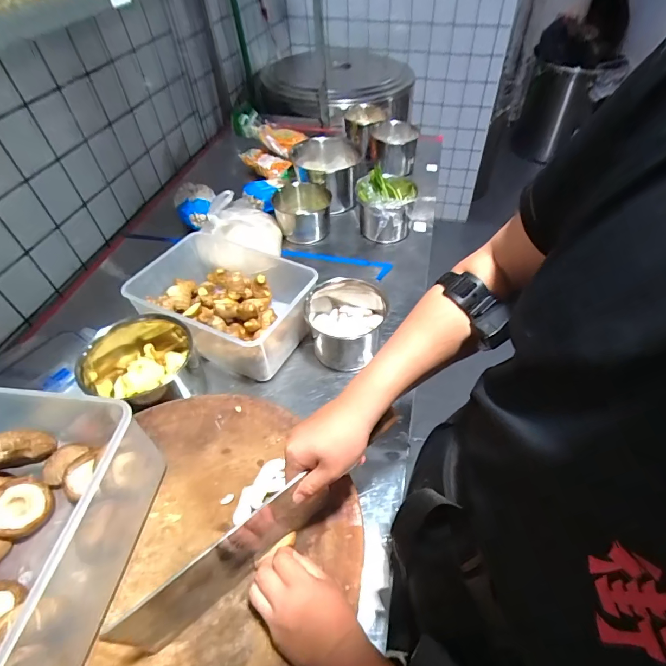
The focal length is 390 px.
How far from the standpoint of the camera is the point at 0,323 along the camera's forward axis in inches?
32.99

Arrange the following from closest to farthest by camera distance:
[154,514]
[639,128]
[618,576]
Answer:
[618,576], [639,128], [154,514]

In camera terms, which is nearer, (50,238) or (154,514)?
(154,514)

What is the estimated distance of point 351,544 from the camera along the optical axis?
469 mm

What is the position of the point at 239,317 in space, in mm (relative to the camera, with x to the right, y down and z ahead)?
(-179, -28, 778)

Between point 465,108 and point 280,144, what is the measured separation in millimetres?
1260

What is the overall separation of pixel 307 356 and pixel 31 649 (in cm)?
52.0

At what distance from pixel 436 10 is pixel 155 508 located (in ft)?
7.07

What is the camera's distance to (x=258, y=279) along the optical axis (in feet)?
2.67

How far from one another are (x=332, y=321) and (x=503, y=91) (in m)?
2.18

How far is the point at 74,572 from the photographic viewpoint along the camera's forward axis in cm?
46.3

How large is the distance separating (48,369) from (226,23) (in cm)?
130.7

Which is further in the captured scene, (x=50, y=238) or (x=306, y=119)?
(x=306, y=119)

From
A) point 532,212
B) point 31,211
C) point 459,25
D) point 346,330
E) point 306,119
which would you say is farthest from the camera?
point 459,25

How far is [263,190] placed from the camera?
109.5 cm

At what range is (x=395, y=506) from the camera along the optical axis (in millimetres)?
572

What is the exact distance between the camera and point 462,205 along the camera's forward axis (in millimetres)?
2347

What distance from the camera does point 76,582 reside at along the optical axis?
0.45 m

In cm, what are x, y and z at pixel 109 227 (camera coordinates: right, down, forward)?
(-57.7, -27.1, 108.5)

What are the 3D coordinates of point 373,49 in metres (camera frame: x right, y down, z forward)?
(0.199, -1.307, 1.873)

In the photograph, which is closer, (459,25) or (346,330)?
(346,330)

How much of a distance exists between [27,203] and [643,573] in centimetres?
110.9

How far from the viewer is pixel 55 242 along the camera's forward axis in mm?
945
